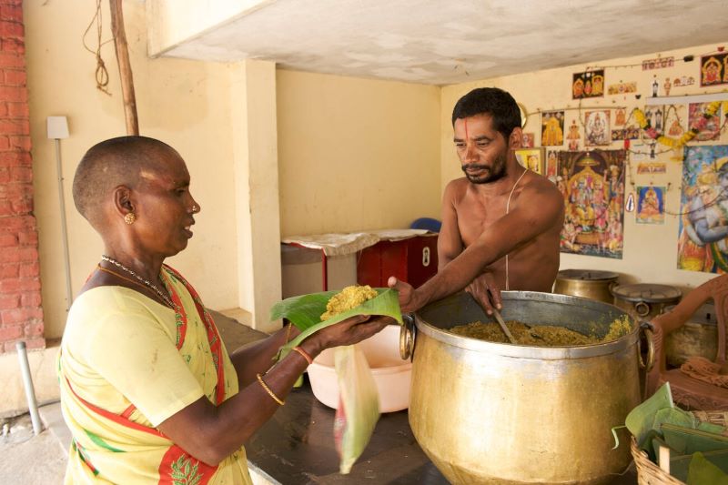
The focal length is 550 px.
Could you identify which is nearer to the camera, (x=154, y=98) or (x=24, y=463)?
(x=24, y=463)

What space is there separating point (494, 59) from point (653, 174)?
5.84 feet

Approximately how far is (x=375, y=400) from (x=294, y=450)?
29cm

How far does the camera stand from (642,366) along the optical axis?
1143 mm

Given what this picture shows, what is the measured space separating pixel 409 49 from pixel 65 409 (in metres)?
4.14

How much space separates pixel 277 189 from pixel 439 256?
3.06 meters

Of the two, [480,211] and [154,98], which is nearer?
[480,211]

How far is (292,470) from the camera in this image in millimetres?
1455

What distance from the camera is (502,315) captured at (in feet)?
4.99

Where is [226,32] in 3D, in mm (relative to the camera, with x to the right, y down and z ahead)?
(-979, -1493, 3906)

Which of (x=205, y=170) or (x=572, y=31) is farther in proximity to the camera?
(x=205, y=170)

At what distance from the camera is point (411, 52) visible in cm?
479

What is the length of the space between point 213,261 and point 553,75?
3861 mm

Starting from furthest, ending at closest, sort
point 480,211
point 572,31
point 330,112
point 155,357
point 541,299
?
point 330,112 → point 572,31 → point 480,211 → point 541,299 → point 155,357

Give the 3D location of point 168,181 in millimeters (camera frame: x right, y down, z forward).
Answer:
(-433, -135, 1220)

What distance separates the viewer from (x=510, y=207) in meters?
2.17

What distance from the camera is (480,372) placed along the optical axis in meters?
1.00

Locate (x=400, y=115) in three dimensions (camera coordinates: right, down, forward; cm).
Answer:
(44, -151, 654)

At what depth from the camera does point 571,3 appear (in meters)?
3.34

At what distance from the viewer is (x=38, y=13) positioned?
13.7ft

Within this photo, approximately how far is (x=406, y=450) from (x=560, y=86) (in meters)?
4.92

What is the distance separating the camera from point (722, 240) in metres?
4.57

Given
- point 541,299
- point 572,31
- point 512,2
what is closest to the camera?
point 541,299
